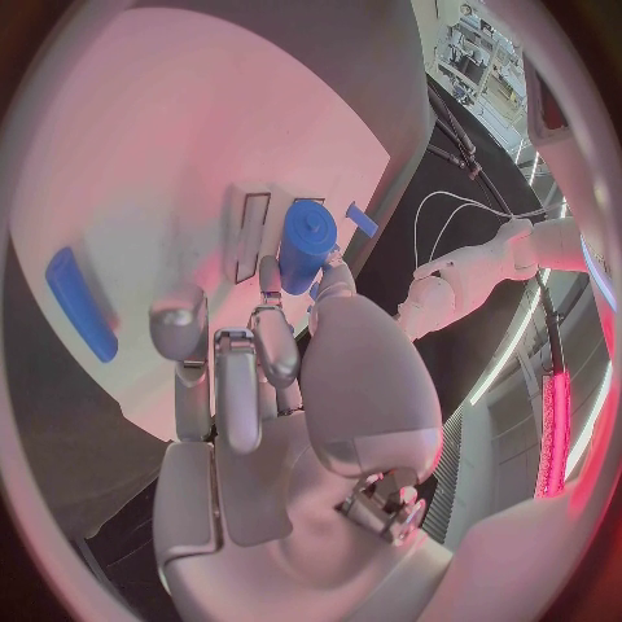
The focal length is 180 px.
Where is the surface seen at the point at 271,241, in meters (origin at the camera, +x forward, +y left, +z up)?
(0.127, 0.025, 0.041)

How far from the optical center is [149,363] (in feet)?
0.332

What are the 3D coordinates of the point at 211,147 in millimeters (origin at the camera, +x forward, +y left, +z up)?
(62, 44, 62)

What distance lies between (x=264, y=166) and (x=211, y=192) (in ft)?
0.118

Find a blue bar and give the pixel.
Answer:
(80, 305)

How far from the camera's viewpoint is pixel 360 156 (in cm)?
16.7

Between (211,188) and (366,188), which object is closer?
(211,188)

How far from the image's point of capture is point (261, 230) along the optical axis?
0.358ft

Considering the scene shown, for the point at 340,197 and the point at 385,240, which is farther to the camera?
the point at 385,240

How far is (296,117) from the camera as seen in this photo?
0.274ft

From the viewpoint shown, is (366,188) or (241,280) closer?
(241,280)

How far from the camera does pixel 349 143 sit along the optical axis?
0.137m

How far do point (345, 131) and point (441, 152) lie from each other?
0.630 m

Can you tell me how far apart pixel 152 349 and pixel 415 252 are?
30.44 inches

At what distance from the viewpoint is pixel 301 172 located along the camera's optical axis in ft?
0.391

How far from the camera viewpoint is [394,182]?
13.51 inches

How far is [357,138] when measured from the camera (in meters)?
0.140

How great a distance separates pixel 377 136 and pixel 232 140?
192 mm
